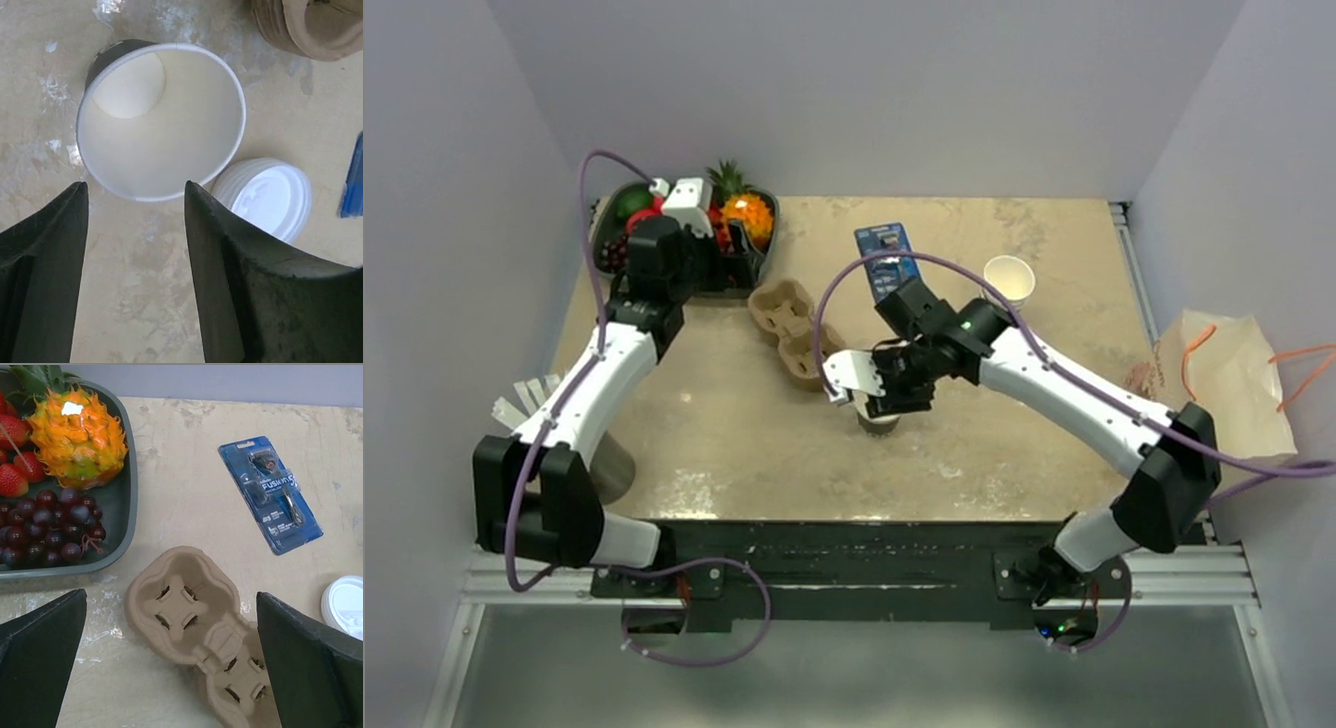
Distance from the claw tips to the takeout coffee cup at pixel 160,121 is estimated at 134 millimetres.
